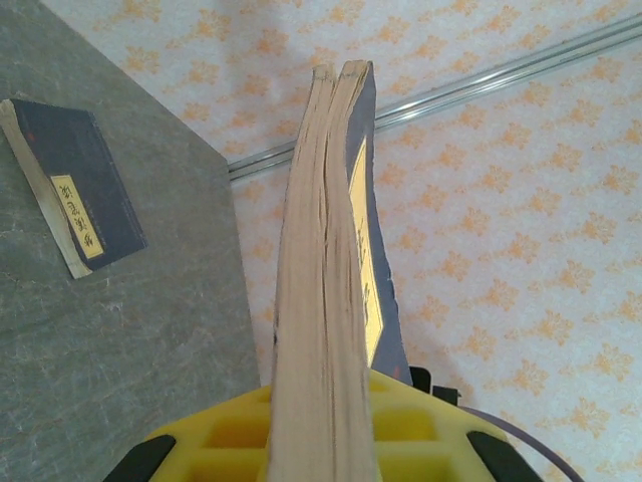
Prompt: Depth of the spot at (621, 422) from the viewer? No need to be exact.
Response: About 604 millimetres.

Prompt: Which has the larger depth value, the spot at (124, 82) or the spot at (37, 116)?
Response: The spot at (124, 82).

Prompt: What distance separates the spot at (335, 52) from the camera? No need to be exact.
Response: About 660 millimetres.

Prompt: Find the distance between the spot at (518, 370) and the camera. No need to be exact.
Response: About 660 millimetres.

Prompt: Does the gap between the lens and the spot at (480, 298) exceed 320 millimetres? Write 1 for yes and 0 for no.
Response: 1

